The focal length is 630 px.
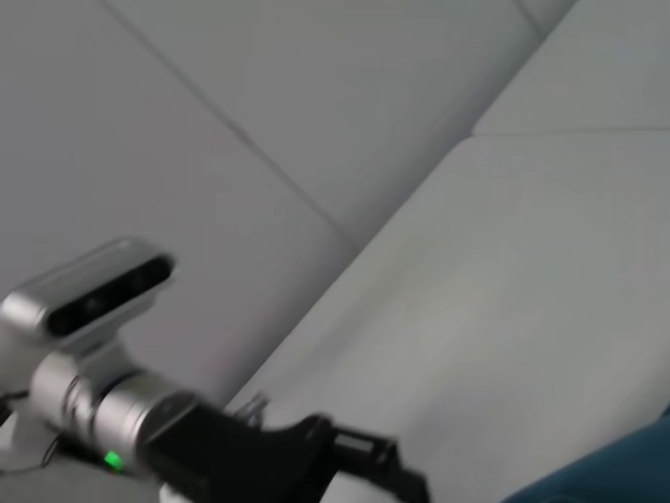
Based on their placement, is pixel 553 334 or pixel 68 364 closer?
pixel 68 364

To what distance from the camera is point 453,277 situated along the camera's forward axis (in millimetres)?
616

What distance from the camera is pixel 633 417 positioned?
1.217 feet

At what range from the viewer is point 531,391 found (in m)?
0.44

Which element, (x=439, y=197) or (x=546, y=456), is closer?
(x=546, y=456)

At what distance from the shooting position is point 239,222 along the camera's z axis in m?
0.82

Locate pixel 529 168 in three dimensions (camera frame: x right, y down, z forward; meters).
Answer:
(0.194, -0.089, 0.656)

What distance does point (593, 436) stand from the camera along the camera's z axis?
38.2 cm

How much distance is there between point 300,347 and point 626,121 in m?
0.42

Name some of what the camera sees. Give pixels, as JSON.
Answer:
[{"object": "shirt", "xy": [628, 473]}]

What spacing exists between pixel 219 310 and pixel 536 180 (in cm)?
43.3

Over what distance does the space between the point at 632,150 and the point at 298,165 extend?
414 millimetres

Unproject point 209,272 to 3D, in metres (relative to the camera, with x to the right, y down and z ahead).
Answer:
(-0.169, 0.023, 0.818)

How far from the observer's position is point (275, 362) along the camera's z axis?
2.555 ft

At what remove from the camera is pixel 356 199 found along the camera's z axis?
862 mm

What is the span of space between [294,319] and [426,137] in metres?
0.31

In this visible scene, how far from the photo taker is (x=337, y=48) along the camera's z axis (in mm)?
804

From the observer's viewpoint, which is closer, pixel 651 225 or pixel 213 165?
pixel 651 225
